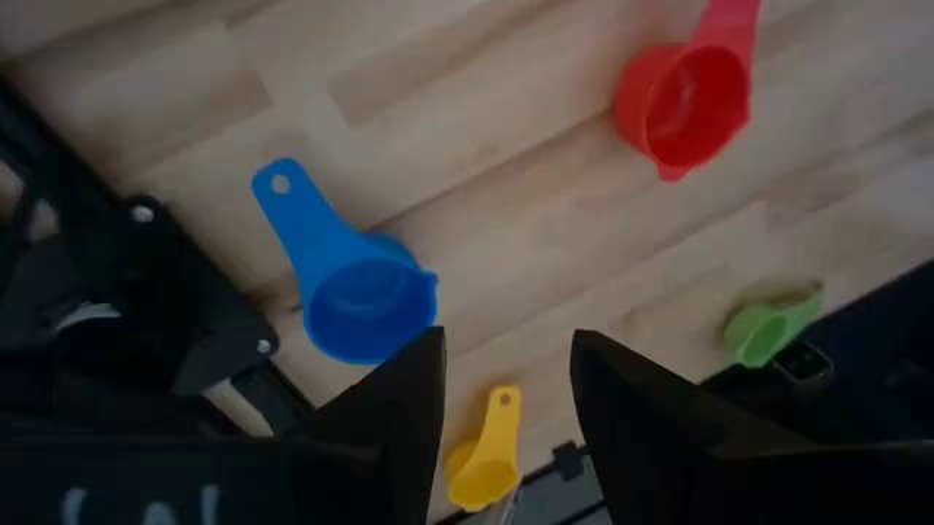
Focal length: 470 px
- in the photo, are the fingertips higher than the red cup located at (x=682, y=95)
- No
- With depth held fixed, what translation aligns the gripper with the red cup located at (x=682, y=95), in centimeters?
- Right: 13.2 cm and up: 5.6 cm
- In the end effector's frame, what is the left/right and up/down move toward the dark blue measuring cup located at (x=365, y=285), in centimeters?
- Left: 8.4 cm and down: 7.0 cm
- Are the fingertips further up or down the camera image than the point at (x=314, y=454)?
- Up
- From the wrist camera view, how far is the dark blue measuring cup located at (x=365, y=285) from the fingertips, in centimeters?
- 23.8 cm
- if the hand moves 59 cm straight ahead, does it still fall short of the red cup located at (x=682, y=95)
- No
